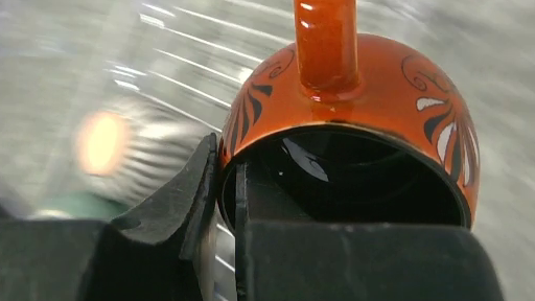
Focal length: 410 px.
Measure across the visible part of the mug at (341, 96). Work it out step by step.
Actual size ≈ 6.9 cm
Endpoints: (236, 97), (460, 95)
Apparent size = √((460 − 236)² + (97 − 95)²) = 224 px
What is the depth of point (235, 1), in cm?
49.0
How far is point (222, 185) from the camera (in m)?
0.10
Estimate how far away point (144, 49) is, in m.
0.54
